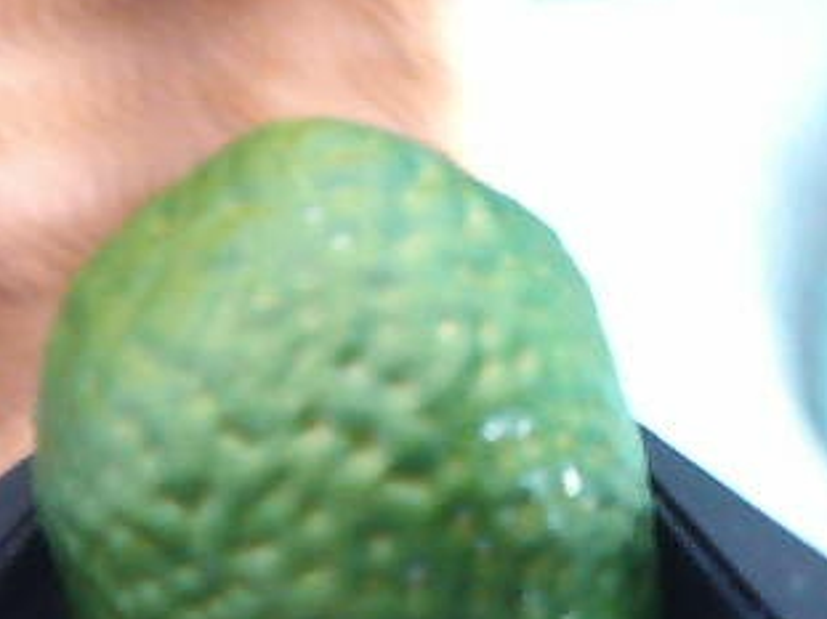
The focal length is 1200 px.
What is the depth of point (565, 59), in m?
0.285
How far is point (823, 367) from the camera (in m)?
0.313
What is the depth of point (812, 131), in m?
0.308
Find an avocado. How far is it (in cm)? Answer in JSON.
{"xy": [349, 484], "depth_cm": 8.6}
